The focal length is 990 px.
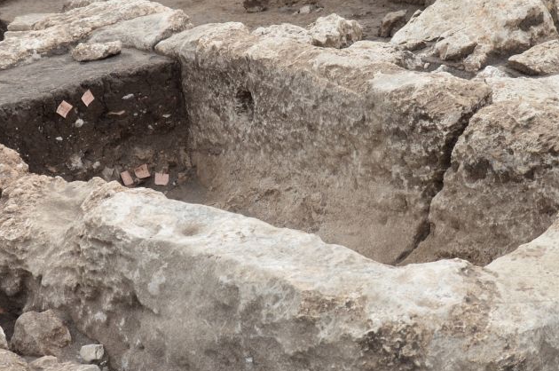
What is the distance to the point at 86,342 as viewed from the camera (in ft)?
9.42

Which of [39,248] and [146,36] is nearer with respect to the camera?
[39,248]

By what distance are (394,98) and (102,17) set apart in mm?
1980

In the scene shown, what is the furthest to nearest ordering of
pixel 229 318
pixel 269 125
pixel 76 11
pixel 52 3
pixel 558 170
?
1. pixel 52 3
2. pixel 76 11
3. pixel 269 125
4. pixel 558 170
5. pixel 229 318

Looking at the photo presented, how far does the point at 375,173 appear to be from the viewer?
3473 millimetres

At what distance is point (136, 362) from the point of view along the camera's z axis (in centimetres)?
271

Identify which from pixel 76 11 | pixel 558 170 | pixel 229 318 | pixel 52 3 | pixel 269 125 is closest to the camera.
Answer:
pixel 229 318

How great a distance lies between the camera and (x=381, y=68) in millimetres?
3540

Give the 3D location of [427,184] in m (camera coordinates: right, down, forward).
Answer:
(0.50, 0.00, 3.32)

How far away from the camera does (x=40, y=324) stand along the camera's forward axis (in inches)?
114

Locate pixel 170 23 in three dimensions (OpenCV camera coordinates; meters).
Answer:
(-0.49, -0.73, 4.54)

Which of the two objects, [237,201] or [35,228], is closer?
[35,228]

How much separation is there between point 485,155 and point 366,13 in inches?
152

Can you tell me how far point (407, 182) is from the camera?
3372mm

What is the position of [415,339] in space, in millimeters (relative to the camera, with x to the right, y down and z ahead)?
(299, 339, 2148)

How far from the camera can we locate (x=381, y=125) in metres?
3.40

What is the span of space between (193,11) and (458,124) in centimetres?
492

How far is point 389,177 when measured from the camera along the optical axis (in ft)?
11.2

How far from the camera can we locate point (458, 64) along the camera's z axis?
424cm

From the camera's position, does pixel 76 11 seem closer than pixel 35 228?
No

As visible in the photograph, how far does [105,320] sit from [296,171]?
4.12 feet

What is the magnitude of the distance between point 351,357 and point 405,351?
134 mm

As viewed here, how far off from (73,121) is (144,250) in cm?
162
